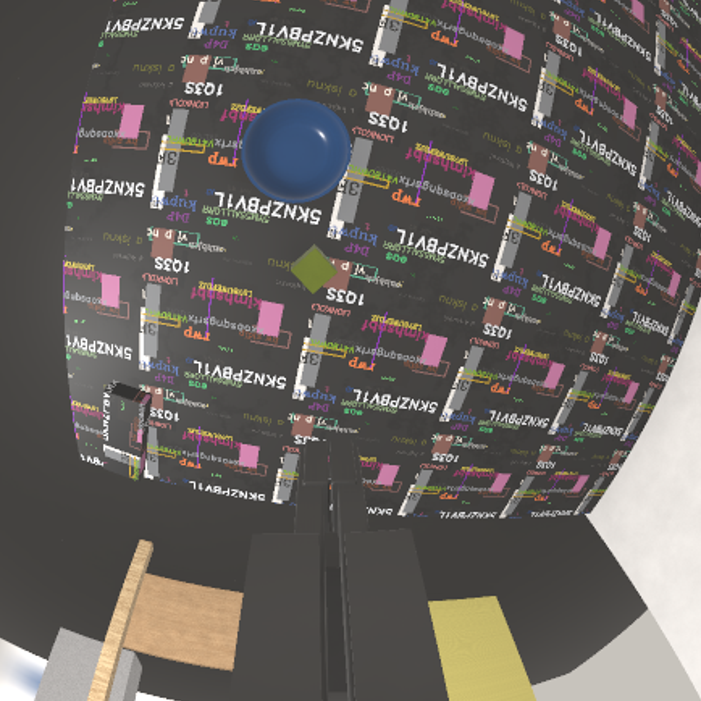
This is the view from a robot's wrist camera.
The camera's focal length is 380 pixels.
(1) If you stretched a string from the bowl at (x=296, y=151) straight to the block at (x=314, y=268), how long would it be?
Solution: approximately 4.6 inches
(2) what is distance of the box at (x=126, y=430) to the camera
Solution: approximately 15.6 inches
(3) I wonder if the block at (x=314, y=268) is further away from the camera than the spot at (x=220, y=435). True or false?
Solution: false
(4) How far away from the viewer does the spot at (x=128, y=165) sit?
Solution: approximately 12.2 inches
